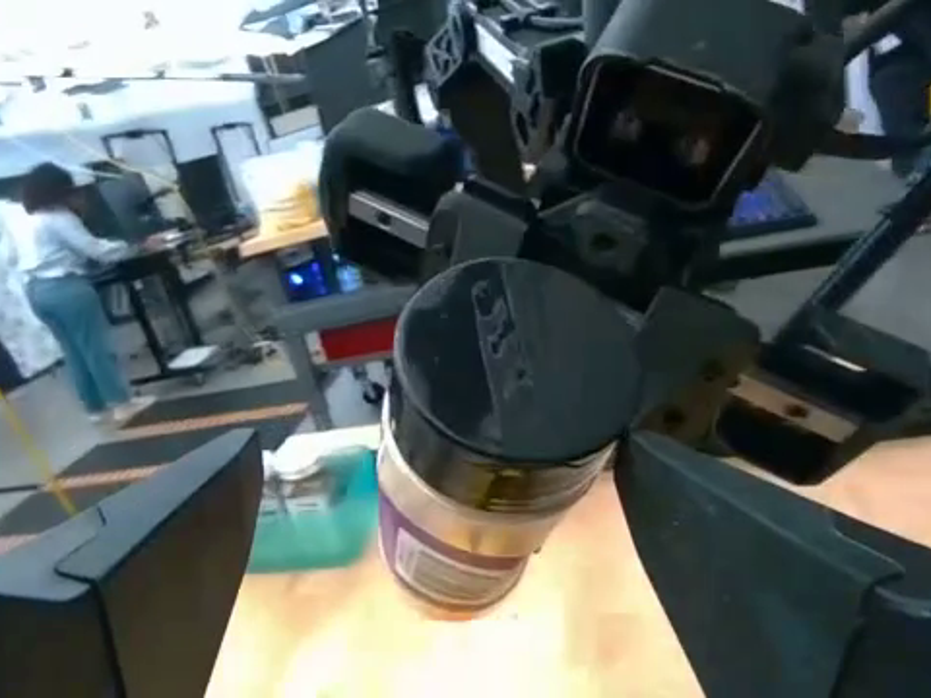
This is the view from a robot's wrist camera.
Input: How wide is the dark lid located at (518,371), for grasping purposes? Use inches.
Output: About 1.6 in.
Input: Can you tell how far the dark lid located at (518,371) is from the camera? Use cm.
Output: About 10.4 cm.
